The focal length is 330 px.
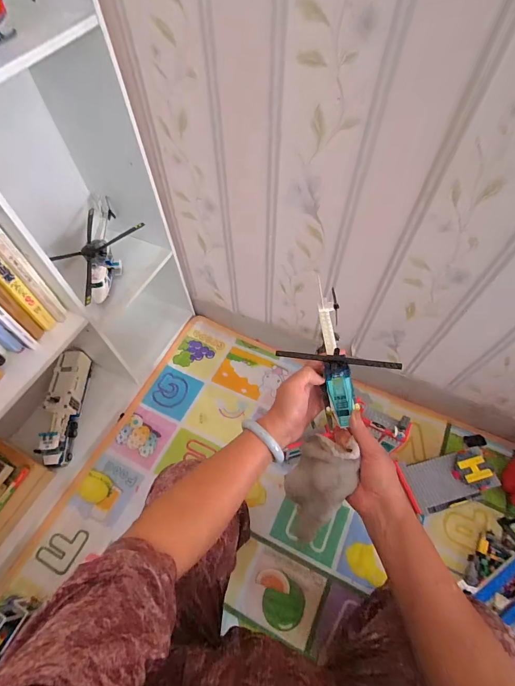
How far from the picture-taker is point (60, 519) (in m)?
0.811

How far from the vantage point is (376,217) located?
0.618 m

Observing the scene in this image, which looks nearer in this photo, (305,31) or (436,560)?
(436,560)

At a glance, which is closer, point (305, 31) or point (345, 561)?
point (305, 31)

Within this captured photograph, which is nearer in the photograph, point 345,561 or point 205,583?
point 205,583

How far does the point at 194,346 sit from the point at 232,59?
738mm

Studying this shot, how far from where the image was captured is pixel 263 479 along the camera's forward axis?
0.849 metres

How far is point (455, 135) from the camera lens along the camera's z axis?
0.480m

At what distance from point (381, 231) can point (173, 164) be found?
448mm

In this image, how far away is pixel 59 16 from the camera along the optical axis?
0.516 m

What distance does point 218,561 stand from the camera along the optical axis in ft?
1.344

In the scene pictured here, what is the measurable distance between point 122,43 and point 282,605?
1.139m

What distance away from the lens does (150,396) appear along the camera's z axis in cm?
98.9

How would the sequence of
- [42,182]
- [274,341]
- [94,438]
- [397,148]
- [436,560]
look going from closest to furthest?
[436,560]
[397,148]
[42,182]
[94,438]
[274,341]

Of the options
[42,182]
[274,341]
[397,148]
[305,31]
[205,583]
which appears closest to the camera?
[205,583]

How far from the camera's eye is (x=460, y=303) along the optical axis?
675 millimetres

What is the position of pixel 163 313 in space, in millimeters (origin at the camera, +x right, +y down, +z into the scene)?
(-312, -89, 1073)

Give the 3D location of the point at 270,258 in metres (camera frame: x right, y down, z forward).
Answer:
(0.028, -0.197, 0.808)

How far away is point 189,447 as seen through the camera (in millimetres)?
907

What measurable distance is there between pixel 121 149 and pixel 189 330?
1.698ft

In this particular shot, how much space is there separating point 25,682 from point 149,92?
78.5 cm

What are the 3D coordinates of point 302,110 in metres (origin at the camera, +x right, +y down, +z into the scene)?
(0.068, -0.353, 0.538)

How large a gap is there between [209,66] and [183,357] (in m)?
0.734
